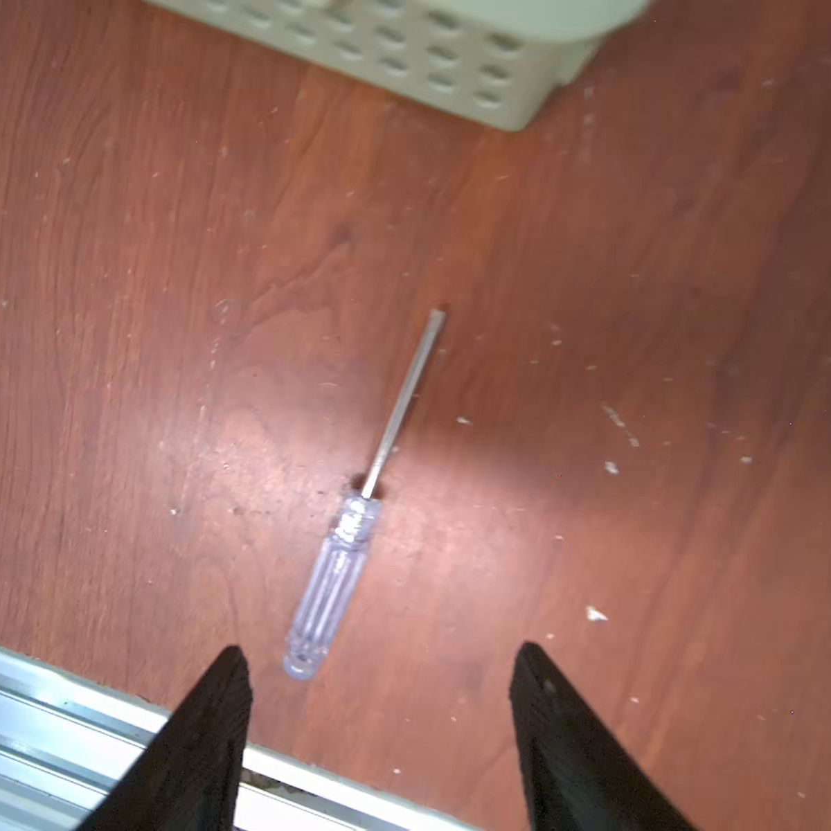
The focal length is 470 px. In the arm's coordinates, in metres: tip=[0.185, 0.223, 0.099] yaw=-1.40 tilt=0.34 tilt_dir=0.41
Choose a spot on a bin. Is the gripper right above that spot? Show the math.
Bin: pixel (425, 64)
Going straight down, the gripper lands at: (412, 516)
Gap right in the picture ~ 0.004 m
Gap up in the picture ~ 0.135 m
Picture right, in the arm's axes = (cos(yaw), sin(yaw)) = (cos(-1.40), sin(-1.40)) = (0.170, -0.985)
Picture up, in the arm's axes = (-sin(yaw), cos(yaw)) = (0.985, 0.170)
Move = gap right * picture right + gap up * picture up = 0.004 * (0.170, -0.985) + 0.135 * (0.985, 0.170) = (0.134, 0.019) m
Goal = tip + move = (0.185, 0.223) + (0.134, 0.019) = (0.319, 0.242) m
Distance to move = sqrt(0.134**2 + 0.019**2) = 0.135 m
Lined up (within 0.02 m)? 0.135 >= 0.02, so no
